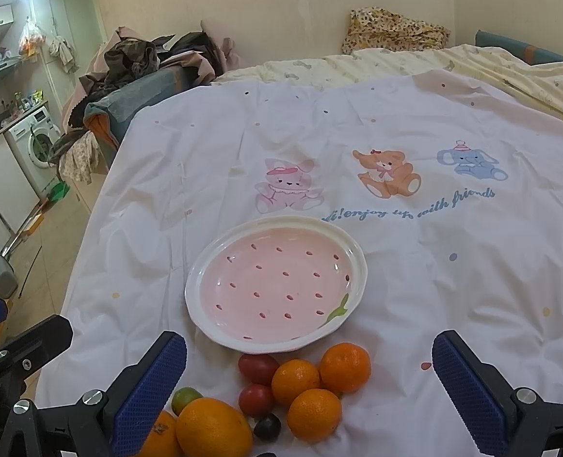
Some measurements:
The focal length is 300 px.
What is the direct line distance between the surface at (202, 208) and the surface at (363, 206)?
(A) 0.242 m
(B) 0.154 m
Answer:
(A)
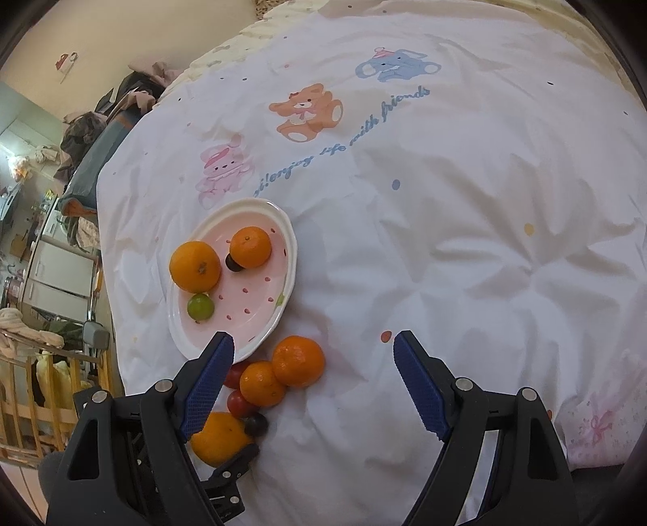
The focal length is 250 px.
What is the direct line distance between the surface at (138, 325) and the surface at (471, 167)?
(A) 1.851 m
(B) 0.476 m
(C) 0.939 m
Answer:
(B)
